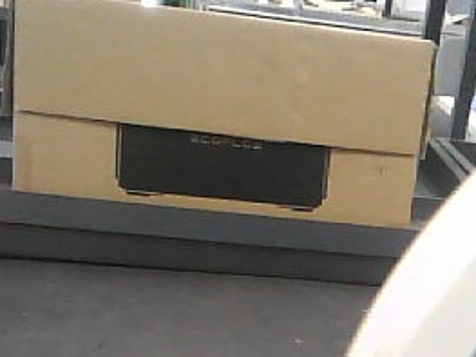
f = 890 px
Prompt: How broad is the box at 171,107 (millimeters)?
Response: It measures about 213 mm.

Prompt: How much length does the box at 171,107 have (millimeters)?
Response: Somewhere around 450 mm.

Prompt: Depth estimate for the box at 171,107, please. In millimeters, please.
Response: Its depth is about 989 mm.

